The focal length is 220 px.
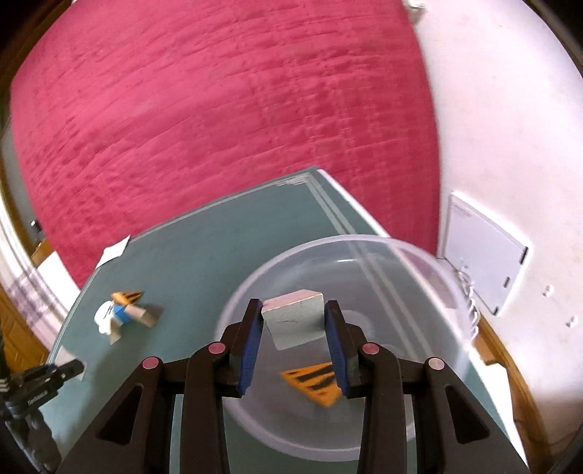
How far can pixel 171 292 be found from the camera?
12.89 inches

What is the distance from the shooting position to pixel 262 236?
1.257 ft

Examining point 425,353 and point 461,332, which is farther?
point 425,353

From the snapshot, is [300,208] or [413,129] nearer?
[300,208]

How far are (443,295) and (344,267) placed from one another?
12.1 cm

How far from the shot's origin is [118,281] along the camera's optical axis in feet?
1.367

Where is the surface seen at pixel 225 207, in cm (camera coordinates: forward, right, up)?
(54.8, -17.0, 10.4)

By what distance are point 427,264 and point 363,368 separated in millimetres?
163

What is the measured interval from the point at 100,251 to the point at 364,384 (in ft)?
3.200

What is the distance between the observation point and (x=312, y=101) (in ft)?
1.776

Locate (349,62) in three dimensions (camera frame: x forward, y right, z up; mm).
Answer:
(479, 167, 544)

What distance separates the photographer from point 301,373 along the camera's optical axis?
14.9 centimetres

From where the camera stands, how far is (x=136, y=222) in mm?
632

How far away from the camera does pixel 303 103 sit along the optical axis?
0.540 metres

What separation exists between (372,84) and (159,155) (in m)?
0.678

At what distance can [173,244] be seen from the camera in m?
0.469

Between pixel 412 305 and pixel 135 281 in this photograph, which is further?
pixel 135 281

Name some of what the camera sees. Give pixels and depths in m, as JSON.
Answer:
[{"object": "pale block", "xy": [294, 322], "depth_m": 0.111}, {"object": "open bowl", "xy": [418, 263], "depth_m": 0.207}, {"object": "orange wedge", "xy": [313, 379], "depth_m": 0.143}]
